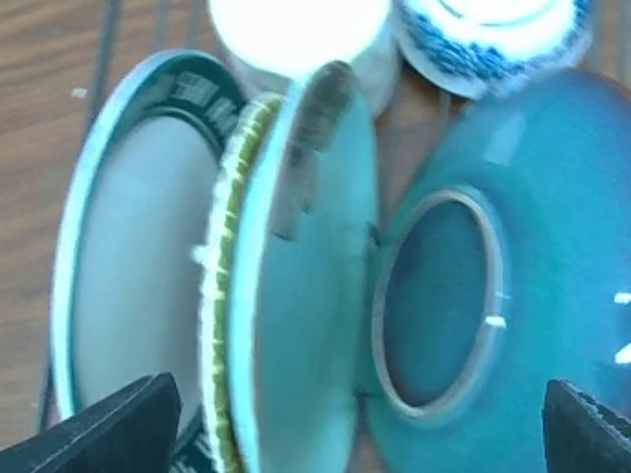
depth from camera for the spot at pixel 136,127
The camera sees the spot at pixel 136,127 at a depth of 29 centimetres.
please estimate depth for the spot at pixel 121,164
Relative to the camera, the spot at pixel 121,164 sits at a depth of 28 centimetres.
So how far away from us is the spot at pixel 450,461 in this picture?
The spot at pixel 450,461 has a depth from the camera of 27 centimetres.
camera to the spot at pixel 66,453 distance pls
The z-distance from the camera to the spot at pixel 66,453 is 10 centimetres.
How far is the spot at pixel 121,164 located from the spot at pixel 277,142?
Between the spot at pixel 121,164 and the spot at pixel 277,142, the distance is 8 centimetres.
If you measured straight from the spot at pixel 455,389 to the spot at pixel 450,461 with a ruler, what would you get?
The spot at pixel 455,389 and the spot at pixel 450,461 sit about 3 centimetres from each other.
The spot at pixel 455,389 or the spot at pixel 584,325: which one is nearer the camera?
The spot at pixel 455,389 and the spot at pixel 584,325 differ in depth, and the closer of them is the spot at pixel 584,325.
